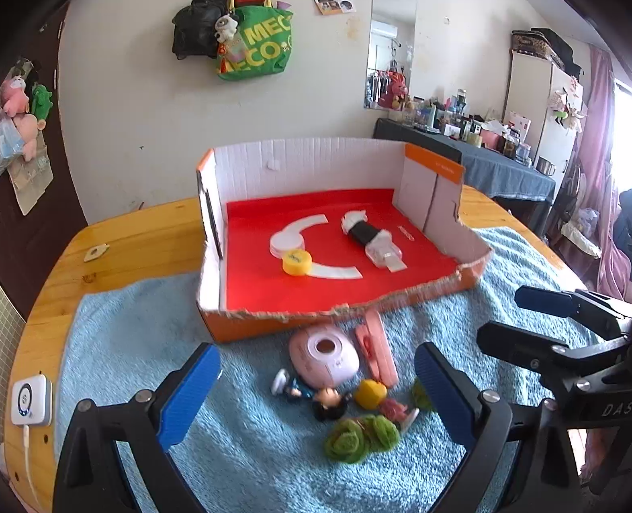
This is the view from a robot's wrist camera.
How far from the pink round case @ (324, 356) is pixel (397, 333)?
Answer:
Approximately 7.8 cm
Can you estimate how far the white lid @ (284, 241) is from the yellow cap @ (296, 263)?
Answer:
Approximately 4.2 cm
At what distance from the camera does the cluttered side table @ (496, 157) appear?
Answer:
Approximately 93.1 cm
What is the depth value of the yellow cap @ (296, 263)?
Answer:
Approximately 24.3 cm
What is the depth value of pixel (476, 299)?
Answer:
Approximately 22.5 cm
Please tell me the depth of the white lid @ (284, 241) as seen from the camera.
Answer:
Approximately 27.5 cm
The pink round case @ (324, 356) further away than the round wooden table @ (127, 246)?
Answer:
No
I'm trying to figure out if pixel (397, 333) or the pink clip @ (377, 351) is closer to the camera. Which?
Answer:
The pink clip @ (377, 351)
